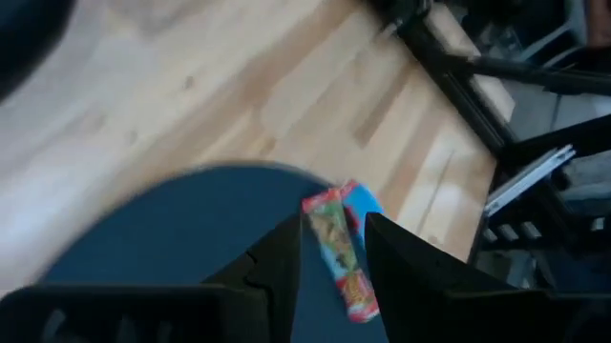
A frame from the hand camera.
Need to know the nearer one: point (317, 207) or point (294, 252). point (294, 252)
Report the depth value at point (159, 252). (Unit: metres) Number only. 0.248
Determine whether point (36, 97) is positioned farther from the camera than point (305, 234). (yes/no) No.
